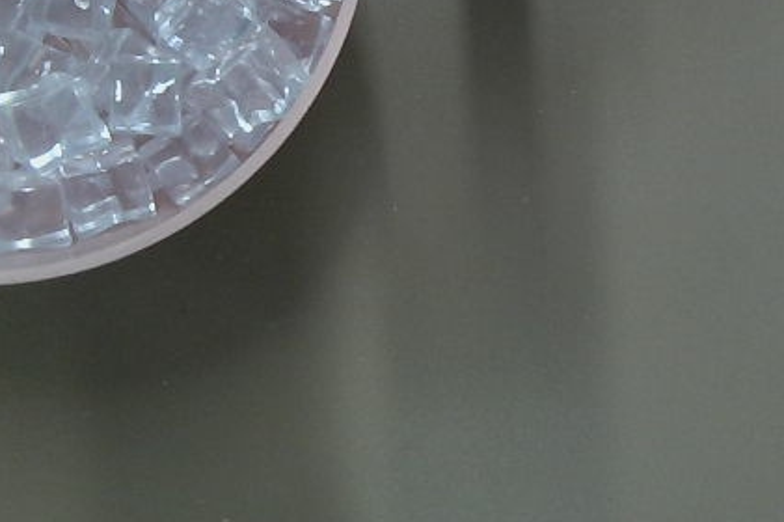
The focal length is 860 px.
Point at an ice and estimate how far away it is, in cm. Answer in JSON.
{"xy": [49, 123], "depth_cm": 25.7}
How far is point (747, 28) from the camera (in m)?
0.328
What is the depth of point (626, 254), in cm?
32.3
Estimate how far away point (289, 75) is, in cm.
23.9
